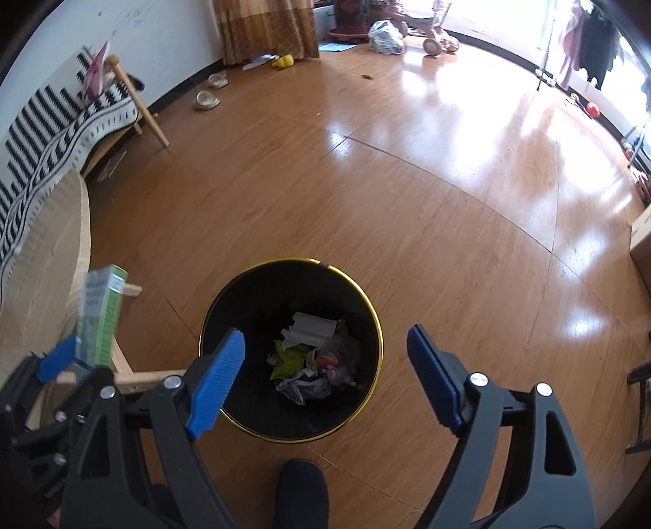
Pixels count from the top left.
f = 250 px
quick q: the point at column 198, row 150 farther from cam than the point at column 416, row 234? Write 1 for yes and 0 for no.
1

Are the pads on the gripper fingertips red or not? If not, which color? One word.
Blue

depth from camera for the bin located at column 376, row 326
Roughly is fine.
Approximately 0.28 metres.

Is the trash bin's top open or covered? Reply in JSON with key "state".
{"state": "open"}

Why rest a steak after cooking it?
So the juices redistribute

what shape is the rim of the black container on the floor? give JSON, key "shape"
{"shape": "round"}

